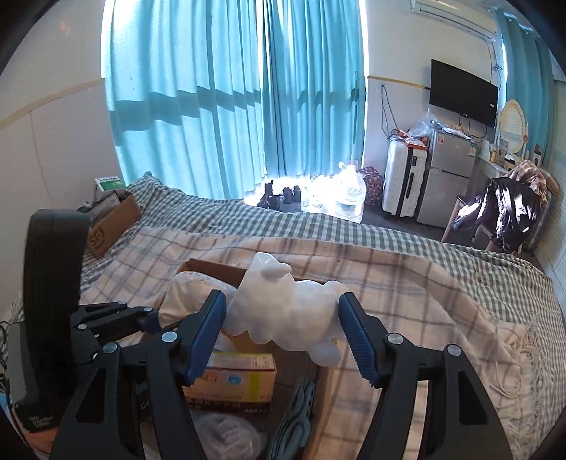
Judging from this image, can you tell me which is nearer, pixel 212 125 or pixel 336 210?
pixel 212 125

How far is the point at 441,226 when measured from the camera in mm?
1523

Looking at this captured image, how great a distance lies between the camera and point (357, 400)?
7.62 inches

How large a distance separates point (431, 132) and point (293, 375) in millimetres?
1776

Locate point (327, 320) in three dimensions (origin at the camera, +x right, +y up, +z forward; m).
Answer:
(0.023, -0.043, 0.108)

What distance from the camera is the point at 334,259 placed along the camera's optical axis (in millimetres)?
361

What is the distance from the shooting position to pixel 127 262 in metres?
0.402

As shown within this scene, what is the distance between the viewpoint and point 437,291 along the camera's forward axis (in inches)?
10.41

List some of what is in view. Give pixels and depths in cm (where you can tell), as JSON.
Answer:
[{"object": "small fridge", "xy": [446, 173], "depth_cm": 128.1}, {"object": "white suitcase", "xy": [403, 184], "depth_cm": 145.3}, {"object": "figurine", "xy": [269, 280], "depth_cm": 11.2}, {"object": "blanket", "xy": [425, 301], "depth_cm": 26.6}, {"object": "dark jacket", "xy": [509, 212]}, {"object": "cloth", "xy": [184, 297], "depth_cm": 14.3}]

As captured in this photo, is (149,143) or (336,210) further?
(336,210)

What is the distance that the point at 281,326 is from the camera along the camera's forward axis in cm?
10.7

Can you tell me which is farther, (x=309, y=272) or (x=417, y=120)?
(x=417, y=120)

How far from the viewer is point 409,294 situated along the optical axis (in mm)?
284

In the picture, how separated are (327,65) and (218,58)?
1017 millimetres

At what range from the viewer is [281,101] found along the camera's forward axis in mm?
1825

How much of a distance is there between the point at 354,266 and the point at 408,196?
1.475 meters

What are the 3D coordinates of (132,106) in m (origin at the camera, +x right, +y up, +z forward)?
(-0.666, 0.580, 0.664)

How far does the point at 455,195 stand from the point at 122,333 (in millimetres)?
1983
